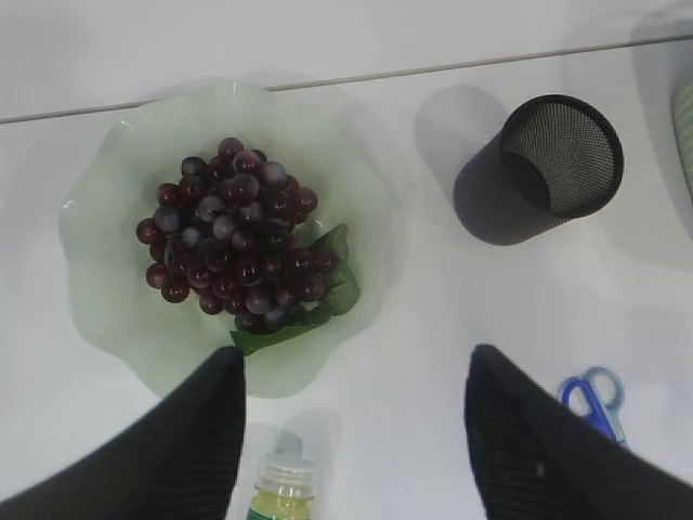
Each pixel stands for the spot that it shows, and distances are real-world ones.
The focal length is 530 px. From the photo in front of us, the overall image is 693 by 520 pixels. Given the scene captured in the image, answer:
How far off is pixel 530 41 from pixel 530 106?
162 millimetres

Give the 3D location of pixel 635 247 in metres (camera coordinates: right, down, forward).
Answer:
(0.240, 0.004, 0.448)

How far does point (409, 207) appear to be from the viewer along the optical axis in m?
0.432

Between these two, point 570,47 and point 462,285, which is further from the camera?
point 570,47

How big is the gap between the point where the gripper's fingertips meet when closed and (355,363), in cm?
28.9

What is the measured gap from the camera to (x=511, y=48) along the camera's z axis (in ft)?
1.547

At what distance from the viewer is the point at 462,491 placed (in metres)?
0.394

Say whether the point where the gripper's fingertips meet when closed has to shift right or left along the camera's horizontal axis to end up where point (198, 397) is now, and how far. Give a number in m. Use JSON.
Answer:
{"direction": "left", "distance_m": 0.028}

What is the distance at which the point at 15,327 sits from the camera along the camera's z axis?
38.0 cm

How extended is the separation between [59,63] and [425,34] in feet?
0.979

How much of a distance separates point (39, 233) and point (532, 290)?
37.9cm

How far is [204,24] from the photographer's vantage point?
441mm

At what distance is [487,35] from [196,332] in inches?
13.75

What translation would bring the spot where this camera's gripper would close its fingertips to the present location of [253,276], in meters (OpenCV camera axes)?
(-0.063, -0.010, 0.224)

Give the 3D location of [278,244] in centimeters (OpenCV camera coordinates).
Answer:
(-4.5, 0.1, 35.0)

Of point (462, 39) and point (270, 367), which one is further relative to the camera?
point (462, 39)

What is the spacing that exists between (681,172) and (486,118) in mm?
178

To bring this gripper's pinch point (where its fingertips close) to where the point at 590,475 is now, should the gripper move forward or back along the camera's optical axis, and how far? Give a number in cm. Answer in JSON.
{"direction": "back", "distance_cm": 4.9}

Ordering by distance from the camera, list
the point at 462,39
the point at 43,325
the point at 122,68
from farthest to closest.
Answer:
the point at 462,39, the point at 122,68, the point at 43,325

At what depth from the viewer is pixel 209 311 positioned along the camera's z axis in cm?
38.4

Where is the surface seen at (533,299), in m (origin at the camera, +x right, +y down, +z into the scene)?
(0.150, 0.046, 0.429)

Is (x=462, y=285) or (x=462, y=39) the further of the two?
(x=462, y=39)

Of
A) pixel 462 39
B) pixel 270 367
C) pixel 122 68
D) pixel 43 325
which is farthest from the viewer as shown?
pixel 462 39

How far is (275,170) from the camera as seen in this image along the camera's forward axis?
1.151 ft

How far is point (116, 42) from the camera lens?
42.9 centimetres

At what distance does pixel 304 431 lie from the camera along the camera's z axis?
0.389 metres

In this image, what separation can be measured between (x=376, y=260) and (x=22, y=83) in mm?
305
